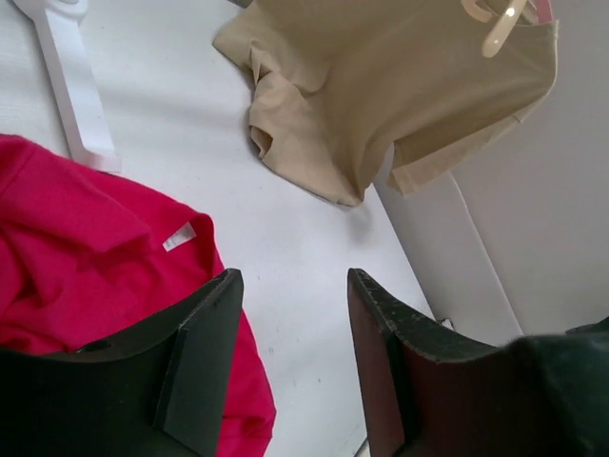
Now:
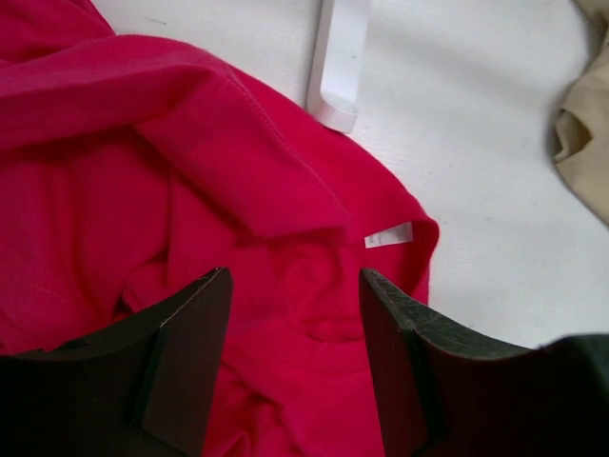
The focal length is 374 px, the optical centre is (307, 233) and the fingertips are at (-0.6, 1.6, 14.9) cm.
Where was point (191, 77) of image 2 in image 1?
[10, 149]
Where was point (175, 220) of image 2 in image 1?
[29, 259]
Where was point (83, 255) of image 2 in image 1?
out of view
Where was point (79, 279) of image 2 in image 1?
out of view
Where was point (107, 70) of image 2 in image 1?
out of view
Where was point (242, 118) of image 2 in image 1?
[56, 171]
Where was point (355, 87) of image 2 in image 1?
[109, 138]
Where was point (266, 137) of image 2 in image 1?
[76, 182]
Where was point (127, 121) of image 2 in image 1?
out of view
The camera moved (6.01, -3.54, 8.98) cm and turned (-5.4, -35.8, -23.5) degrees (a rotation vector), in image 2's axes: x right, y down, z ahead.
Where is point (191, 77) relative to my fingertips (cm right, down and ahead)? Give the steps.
Same point in image 1: (10, 149)
Lens distortion: small
With the camera's turn undone = (10, 149) rotated by (5.4, 35.8, 23.5) degrees = (332, 81)
Parallax in x = 332 - 191 = 141 px
Pixels from centre = 332 - 307 = 25 px
Depth = (focal length * move right - pixels from centre * move ahead) / parallax = (374 * 6.01 - 25 * 8.98) / 141 = (2247.74 - 224.5) / 141 = 2023.24 / 141 = 14.3 cm
Right of the camera = (x - centre x) * depth / focal length = (191 - 307) * 14.3 / 374 = -4.4 cm
Down from the camera = (y - centre y) * depth / focal length = (77 - 233) * 14.3 / 374 = -6.0 cm
From the fingertips = (right, down, depth) - fingertips = (-4.4, -6.0, 14.3) - (-0.6, 1.6, 14.9) = (-3.8, -7.6, -0.6) cm
Between the fingers? no
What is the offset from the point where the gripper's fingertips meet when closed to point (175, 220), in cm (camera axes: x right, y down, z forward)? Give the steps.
Same point in image 1: (29, 259)
Lens distortion: small
With the camera's turn undone = (29, 259) rotated by (5.4, 35.8, 23.5) degrees = (312, 173)
Parallax in x = 312 - 175 = 137 px
Pixels from centre = 312 - 307 = 5 px
Depth = (focal length * move right - pixels from centre * move ahead) / parallax = (374 * 6.01 - 5 * 8.98) / 137 = (2247.74 - 44.9) / 137 = 2202.84 / 137 = 16.1 cm
Right of the camera = (x - centre x) * depth / focal length = (175 - 307) * 16.1 / 374 = -5.7 cm
Down from the camera = (y - centre y) * depth / focal length = (220 - 233) * 16.1 / 374 = -0.6 cm
From the fingertips = (right, down, depth) - fingertips = (-5.7, -0.6, 16.1) - (-0.6, 1.6, 14.9) = (-5.1, -2.2, 1.2) cm
Between the fingers? no
